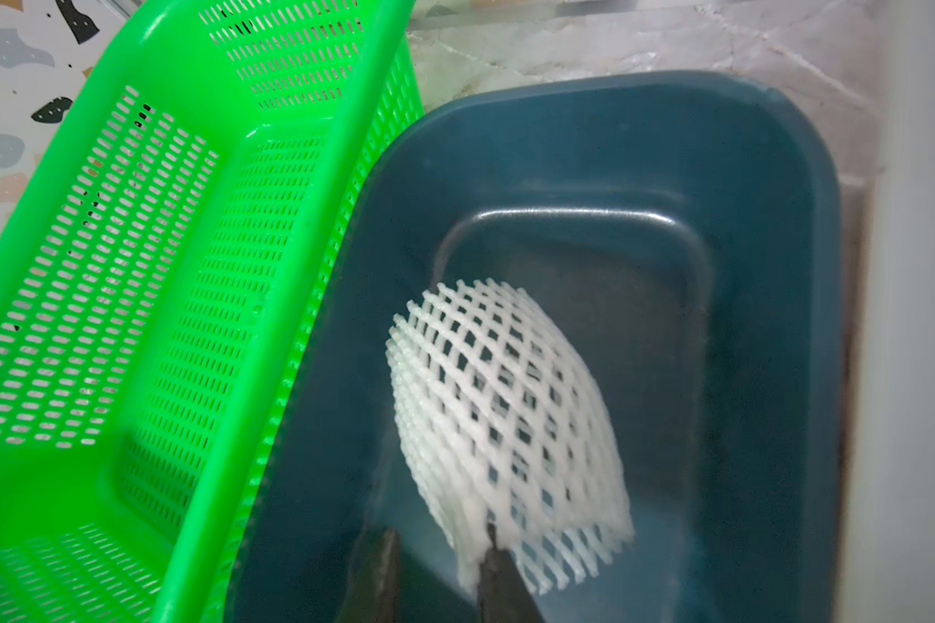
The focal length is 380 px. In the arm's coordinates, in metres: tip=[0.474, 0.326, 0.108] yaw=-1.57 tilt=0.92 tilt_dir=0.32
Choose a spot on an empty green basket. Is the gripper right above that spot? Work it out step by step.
Empty green basket: at (84, 346)
Spot straight below the gripper: (442, 545)
Error right in the image ≈ -0.291 m
Error up in the image ≈ 0.103 m
Image right, in the arm's axes = (cos(yaw), sin(yaw)) = (cos(-1.57), sin(-1.57)) = (0.001, -1.000)
Image up, in the arm's axes = (-sin(yaw), cos(yaw)) = (1.000, 0.001)
Move = error right · image right + error up · image up = -0.291 · (0.001, -1.000) + 0.103 · (1.000, 0.001) = (0.103, 0.291) m
Goal = tip + move = (0.474, 0.326) + (0.103, 0.291) = (0.577, 0.617) m
Length of the move = √(0.103² + 0.291²) = 0.309 m
Lined up (within 0.02 m)? 0.309 ≥ 0.02, so no
